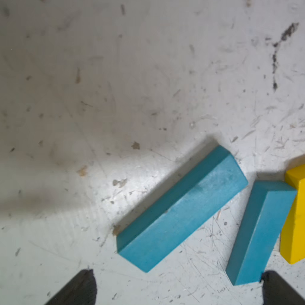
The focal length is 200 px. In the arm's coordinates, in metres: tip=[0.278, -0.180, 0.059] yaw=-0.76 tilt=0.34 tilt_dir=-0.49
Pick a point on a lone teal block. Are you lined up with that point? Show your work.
Lone teal block: at (181, 208)
Spot straight below the gripper: (159, 229)
Offset right in the image ≈ 0.015 m
Offset up in the image ≈ 0.012 m
Image right, in the arm's axes = (cos(yaw), sin(yaw)) = (cos(-0.76), sin(-0.76)) = (0.725, -0.689)
Image up, in the arm's axes = (-sin(yaw), cos(yaw)) = (0.689, 0.725)
Move = offset right × image right + offset up × image up = 0.015 × (0.725, -0.689) + 0.012 × (0.689, 0.725) = (0.019, -0.002) m
New position = tip + move = (0.278, -0.180) + (0.019, -0.002) = (0.297, -0.182) m
Length of the move = √(0.019² + (-0.002)²) = 0.019 m
Lined up (within 0.02 m)? 0.019 < 0.02, so yes
